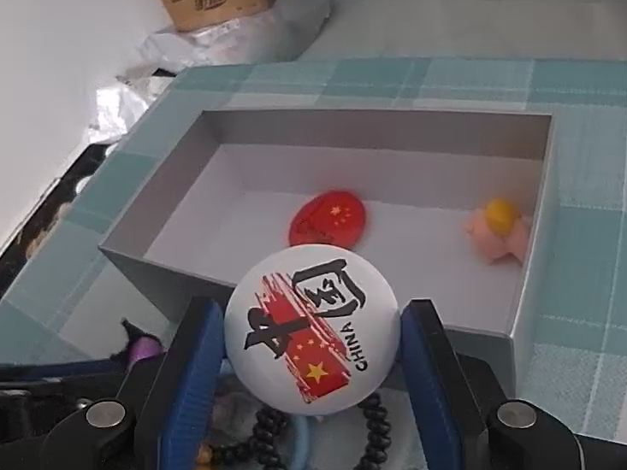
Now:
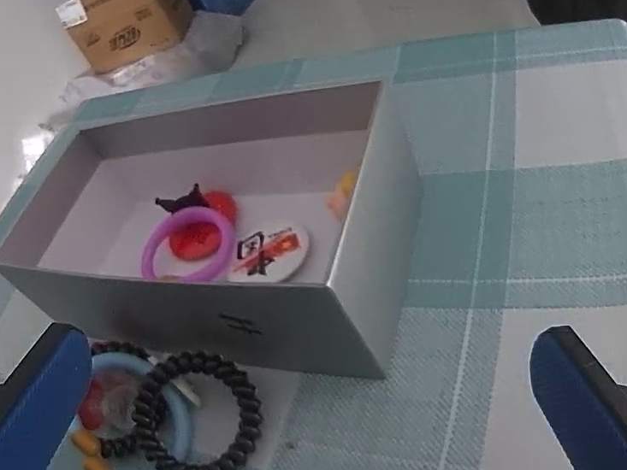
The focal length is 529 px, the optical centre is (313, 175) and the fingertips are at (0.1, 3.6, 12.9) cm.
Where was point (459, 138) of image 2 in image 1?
[593, 171]
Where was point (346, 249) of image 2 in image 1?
[525, 294]
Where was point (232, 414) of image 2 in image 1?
[359, 435]
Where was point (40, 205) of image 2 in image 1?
[157, 186]
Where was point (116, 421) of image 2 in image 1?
[226, 428]
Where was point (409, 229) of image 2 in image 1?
[550, 264]
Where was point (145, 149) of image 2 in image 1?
[271, 140]
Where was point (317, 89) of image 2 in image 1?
[482, 110]
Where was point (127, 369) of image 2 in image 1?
[236, 376]
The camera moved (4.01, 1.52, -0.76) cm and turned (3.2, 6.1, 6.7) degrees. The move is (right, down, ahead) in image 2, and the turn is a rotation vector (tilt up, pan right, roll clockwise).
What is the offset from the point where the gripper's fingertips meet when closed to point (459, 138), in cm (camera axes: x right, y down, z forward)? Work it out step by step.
Same point in image 1: (593, 171)
Lens distortion: too large to triangulate
Estimated depth ≈ 25.3 cm
Right of the camera ≈ 7.2 cm
Down from the camera ≈ -1.9 cm
From the fingertips = (right, down, depth) - fingertips = (7.2, -1.9, 25.3) - (0.1, 3.6, 12.9) = (7.1, -5.5, 12.4) cm
Between the fingers? no
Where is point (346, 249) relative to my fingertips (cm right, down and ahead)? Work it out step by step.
Same point in image 1: (525, 294)
Lens distortion: too large to triangulate
Estimated depth ≈ 15.2 cm
Right of the camera = (x - centre x) · depth / focal length = (346 - 313) · 15.2 / 529 = 0.9 cm
Down from the camera = (y - centre y) · depth / focal length = (249 - 175) · 15.2 / 529 = 2.1 cm
From the fingertips = (right, down, depth) - fingertips = (0.9, 2.1, 15.2) - (0.1, 3.6, 12.9) = (0.8, -1.5, 2.3) cm
Between the fingers? no
